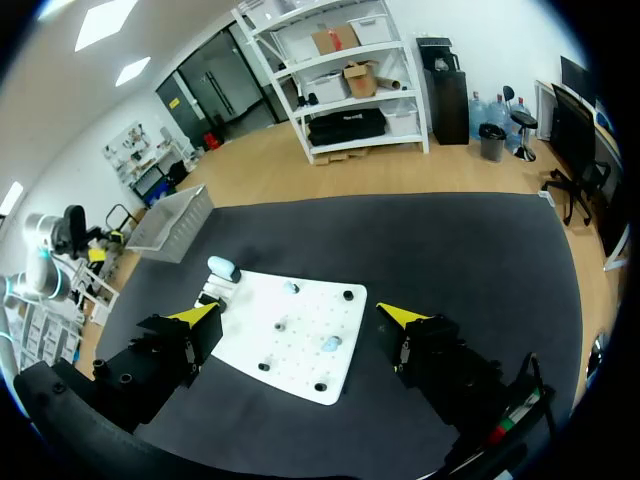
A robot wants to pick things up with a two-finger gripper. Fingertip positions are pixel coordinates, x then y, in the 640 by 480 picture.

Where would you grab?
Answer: [[221, 285], [233, 259]]

